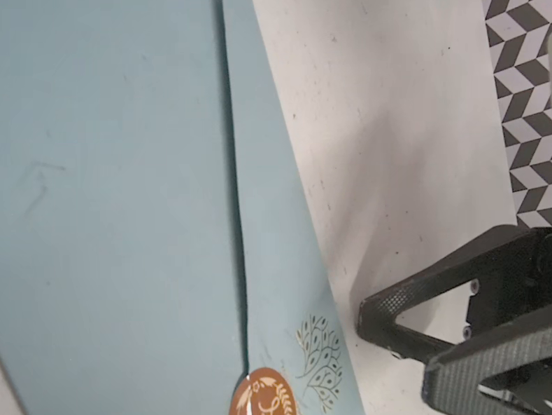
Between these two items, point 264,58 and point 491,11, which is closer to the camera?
point 264,58

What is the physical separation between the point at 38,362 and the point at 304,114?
0.130 meters

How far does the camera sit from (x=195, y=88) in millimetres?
135

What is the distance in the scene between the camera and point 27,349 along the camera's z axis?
8.4cm

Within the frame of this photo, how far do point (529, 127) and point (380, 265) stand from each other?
404mm

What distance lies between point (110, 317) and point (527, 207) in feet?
1.937

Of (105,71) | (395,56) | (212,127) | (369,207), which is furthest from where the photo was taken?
(395,56)

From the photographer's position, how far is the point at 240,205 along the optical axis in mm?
142

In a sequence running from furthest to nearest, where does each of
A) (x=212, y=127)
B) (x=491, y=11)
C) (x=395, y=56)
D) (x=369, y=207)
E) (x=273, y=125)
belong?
(x=491, y=11) > (x=395, y=56) > (x=369, y=207) > (x=273, y=125) > (x=212, y=127)

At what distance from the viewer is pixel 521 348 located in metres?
0.143

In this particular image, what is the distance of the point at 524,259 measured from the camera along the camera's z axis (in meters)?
0.200

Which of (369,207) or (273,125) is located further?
(369,207)

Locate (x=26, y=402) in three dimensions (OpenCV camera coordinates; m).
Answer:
(-0.048, 0.035, 0.081)

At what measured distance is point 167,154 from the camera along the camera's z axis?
0.399ft

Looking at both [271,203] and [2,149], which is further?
[271,203]

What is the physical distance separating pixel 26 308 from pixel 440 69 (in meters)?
0.335

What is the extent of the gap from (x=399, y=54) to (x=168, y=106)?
19.7cm

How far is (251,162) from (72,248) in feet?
0.224

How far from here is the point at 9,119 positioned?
0.294 feet

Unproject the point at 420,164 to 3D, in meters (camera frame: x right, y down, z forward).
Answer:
(0.083, -0.020, 0.293)

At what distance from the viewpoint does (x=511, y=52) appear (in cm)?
53.5

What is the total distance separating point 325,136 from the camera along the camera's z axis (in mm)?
197

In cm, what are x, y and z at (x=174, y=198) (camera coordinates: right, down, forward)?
(-2.6, -0.1, 12.1)
